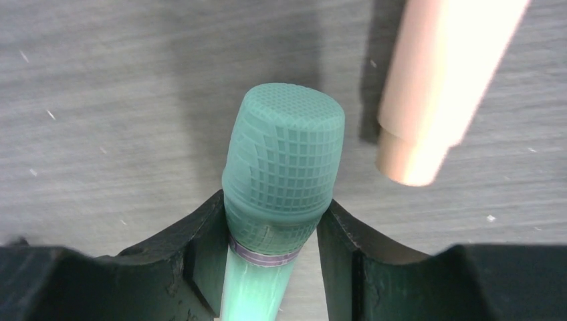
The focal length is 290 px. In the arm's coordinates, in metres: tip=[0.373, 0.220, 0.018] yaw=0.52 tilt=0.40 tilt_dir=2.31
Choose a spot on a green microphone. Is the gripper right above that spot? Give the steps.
Green microphone: pixel (288, 132)
Going straight down, the gripper lands at: (274, 199)
Offset right in the image ≈ 0.008 m
Offset up in the image ≈ 0.051 m
Image right, in the arm's axes = (cos(yaw), sin(yaw)) = (cos(0.52), sin(0.52)) = (0.868, 0.497)
Image up, in the arm's axes = (-sin(yaw), cos(yaw)) = (-0.497, 0.868)
Move = offset right * image right + offset up * image up = 0.008 * (0.868, 0.497) + 0.051 * (-0.497, 0.868) = (-0.018, 0.048) m
Target = tip + move = (0.373, 0.220) + (-0.018, 0.048) = (0.355, 0.268) m
Distance to move = sqrt((-0.018)^2 + 0.048^2) = 0.051 m
Lined up (within 0.02 m)? 0.051 >= 0.02, so no
